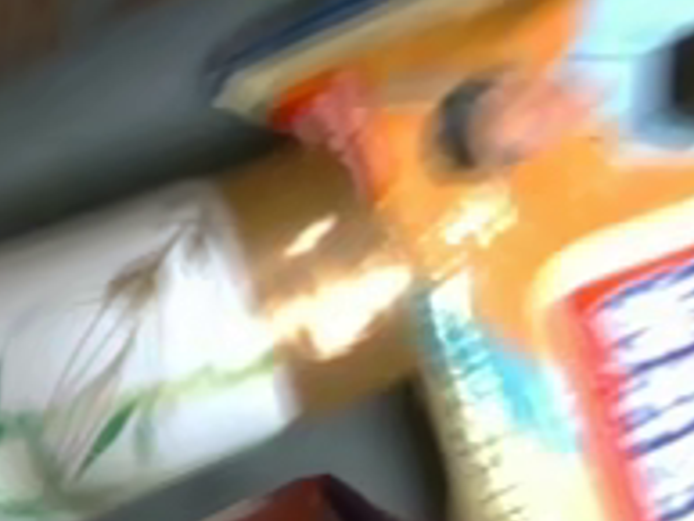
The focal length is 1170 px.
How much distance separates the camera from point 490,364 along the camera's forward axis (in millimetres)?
210

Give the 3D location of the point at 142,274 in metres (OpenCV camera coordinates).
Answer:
(-0.035, 0.002, 0.198)

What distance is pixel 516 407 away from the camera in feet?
0.695

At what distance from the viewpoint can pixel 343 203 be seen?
20.5cm

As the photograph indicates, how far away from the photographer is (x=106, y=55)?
238mm

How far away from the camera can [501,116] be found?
0.208 m

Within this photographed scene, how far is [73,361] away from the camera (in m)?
0.196

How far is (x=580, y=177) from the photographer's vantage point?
0.696 feet

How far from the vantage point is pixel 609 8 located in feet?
0.684

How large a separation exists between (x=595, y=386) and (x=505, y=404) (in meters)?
0.018

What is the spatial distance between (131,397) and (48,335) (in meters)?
0.018

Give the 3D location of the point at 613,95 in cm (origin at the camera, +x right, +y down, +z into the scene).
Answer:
(4.4, -2.7, 21.1)

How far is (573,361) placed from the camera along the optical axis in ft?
0.708

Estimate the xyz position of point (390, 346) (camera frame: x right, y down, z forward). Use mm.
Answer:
(7, 15, 207)

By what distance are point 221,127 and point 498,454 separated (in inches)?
3.49
